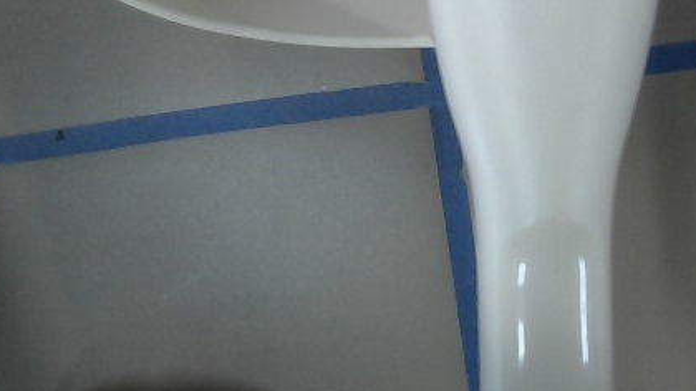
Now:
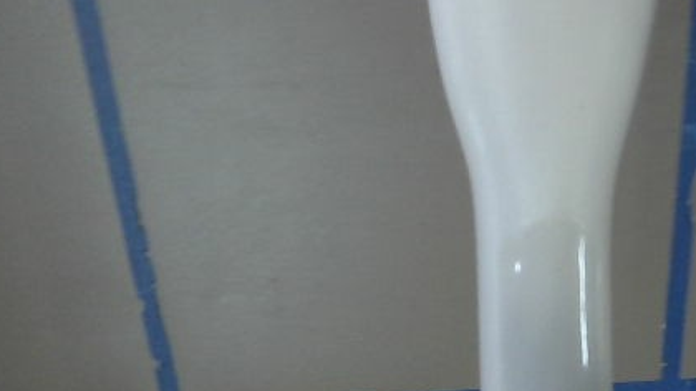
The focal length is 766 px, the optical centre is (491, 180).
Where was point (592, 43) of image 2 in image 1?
moved
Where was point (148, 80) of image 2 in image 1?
hidden
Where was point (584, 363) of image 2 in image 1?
moved
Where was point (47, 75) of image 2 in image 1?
[410, 269]
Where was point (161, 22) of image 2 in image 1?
hidden
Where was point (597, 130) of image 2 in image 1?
moved
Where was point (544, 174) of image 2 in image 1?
moved
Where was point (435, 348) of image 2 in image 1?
out of view
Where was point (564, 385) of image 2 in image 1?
moved
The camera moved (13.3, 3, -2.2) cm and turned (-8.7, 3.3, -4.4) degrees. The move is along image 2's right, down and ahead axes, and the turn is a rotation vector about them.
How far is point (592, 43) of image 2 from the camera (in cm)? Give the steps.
Same point in image 1: it moved, so can't triangulate
Depth by eye: about 11.7 cm
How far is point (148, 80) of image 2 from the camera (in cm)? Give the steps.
Same point in image 1: hidden, so can't triangulate
Depth by eye: about 31.5 cm
